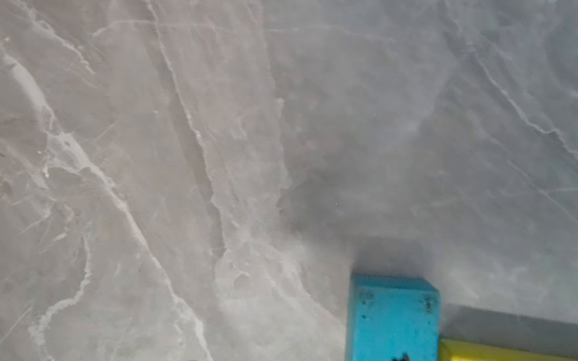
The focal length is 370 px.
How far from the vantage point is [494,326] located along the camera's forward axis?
0.140 metres

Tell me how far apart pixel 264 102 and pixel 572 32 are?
0.396 feet

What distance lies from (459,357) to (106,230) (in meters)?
0.135

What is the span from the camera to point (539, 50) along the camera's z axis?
139 millimetres

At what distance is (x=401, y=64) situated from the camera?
14.0cm

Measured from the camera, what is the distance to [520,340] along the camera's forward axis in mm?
140

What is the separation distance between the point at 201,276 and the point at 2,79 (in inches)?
4.11

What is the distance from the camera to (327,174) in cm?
14.2

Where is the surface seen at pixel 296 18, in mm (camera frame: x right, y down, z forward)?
(3, -58, 141)

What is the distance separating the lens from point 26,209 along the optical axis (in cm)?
14.5

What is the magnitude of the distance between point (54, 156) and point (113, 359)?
0.076 meters

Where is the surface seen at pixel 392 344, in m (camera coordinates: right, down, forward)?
(0.035, 0.052, 0.127)

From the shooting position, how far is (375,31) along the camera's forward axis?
14.0 cm

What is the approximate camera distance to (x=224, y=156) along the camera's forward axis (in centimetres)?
14.3

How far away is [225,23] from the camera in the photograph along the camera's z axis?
14.2 cm

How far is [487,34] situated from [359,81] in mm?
52

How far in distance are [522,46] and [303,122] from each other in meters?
0.088

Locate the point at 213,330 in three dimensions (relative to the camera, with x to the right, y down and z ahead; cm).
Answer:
(-2.9, 5.3, 14.4)
